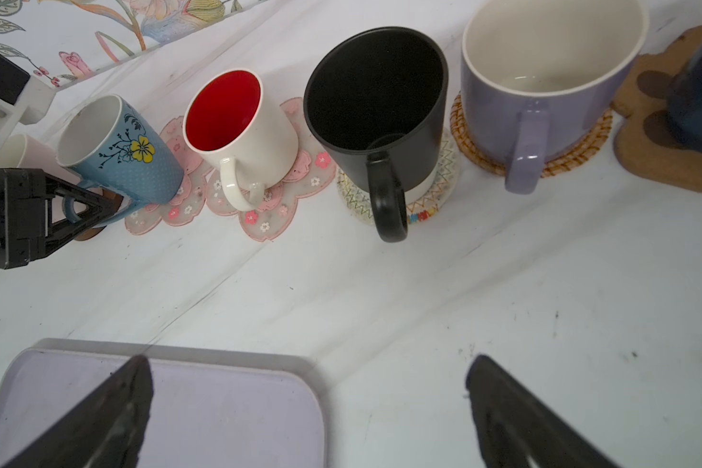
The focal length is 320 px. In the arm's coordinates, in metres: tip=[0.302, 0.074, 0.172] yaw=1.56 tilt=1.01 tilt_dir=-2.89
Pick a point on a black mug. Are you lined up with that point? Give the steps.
Black mug: at (373, 106)
Going straight down, the gripper lands at: (390, 374)
Gap right in the image ≈ 0.020 m (measured parallel to the ground, though from here the point appears left of the landing spot)
Gap up in the image ≈ 0.178 m
Image right, in the arm's axes = (cos(yaw), sin(yaw)) = (cos(1.56), sin(1.56)) = (0.011, 1.000)
Image up, in the arm's axes = (-sin(yaw), cos(yaw)) = (-1.000, 0.011)
Move = gap right × image right + gap up × image up = 0.020 × (0.011, 1.000) + 0.178 × (-1.000, 0.011) = (-0.178, 0.022) m
Target = tip + move = (0.302, 0.074) + (-0.178, 0.022) = (0.124, 0.096) m
Distance to move = √((-0.178)² + 0.022²) = 0.179 m
Lined up (within 0.02 m)? 0.179 ≥ 0.02, so no
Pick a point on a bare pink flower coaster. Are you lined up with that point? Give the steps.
Bare pink flower coaster: at (310, 175)
Going straight down, the gripper lands at: (390, 374)
Gap right in the image ≈ -0.057 m
Gap up in the image ≈ 0.164 m
Image right, in the arm's axes = (cos(yaw), sin(yaw)) = (cos(1.56), sin(1.56)) = (0.011, 1.000)
Image up, in the arm's axes = (-sin(yaw), cos(yaw)) = (-1.000, 0.011)
Move = gap right × image right + gap up × image up = -0.057 × (0.011, 1.000) + 0.164 × (-1.000, 0.011) = (-0.165, -0.055) m
Target = tip + move = (0.302, 0.074) + (-0.165, -0.055) = (0.137, 0.019) m
Distance to move = √((-0.165)² + (-0.055)²) = 0.174 m
Lined up (within 0.02 m)? 0.174 ≥ 0.02, so no
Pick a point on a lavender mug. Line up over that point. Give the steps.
Lavender mug: at (552, 40)
Going straight down, the gripper lands at: (390, 374)
Gap right in the image ≈ 0.147 m
Gap up in the image ≈ 0.190 m
Image right, in the arm's axes = (cos(yaw), sin(yaw)) = (cos(1.56), sin(1.56)) = (0.011, 1.000)
Image up, in the arm's axes = (-sin(yaw), cos(yaw)) = (-1.000, 0.011)
Move = gap right × image right + gap up × image up = 0.147 × (0.011, 1.000) + 0.190 × (-1.000, 0.011) = (-0.188, 0.149) m
Target = tip + move = (0.302, 0.074) + (-0.188, 0.149) = (0.114, 0.223) m
Distance to move = √((-0.188)² + 0.149²) = 0.240 m
Lined up to begin with (within 0.02 m)? 0.240 ≥ 0.02, so no
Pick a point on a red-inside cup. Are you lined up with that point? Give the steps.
Red-inside cup: at (224, 108)
Going straight down, the gripper lands at: (390, 374)
Gap right in the image ≈ -0.123 m
Gap up in the image ≈ 0.220 m
Image right, in the arm's axes = (cos(yaw), sin(yaw)) = (cos(1.56), sin(1.56)) = (0.011, 1.000)
Image up, in the arm's axes = (-sin(yaw), cos(yaw)) = (-1.000, 0.011)
Move = gap right × image right + gap up × image up = -0.123 × (0.011, 1.000) + 0.220 × (-1.000, 0.011) = (-0.221, -0.121) m
Target = tip + move = (0.302, 0.074) + (-0.221, -0.121) = (0.081, -0.047) m
Distance to move = √((-0.221)² + (-0.121)²) = 0.252 m
Lined up (within 0.02 m)? 0.252 ≥ 0.02, so no
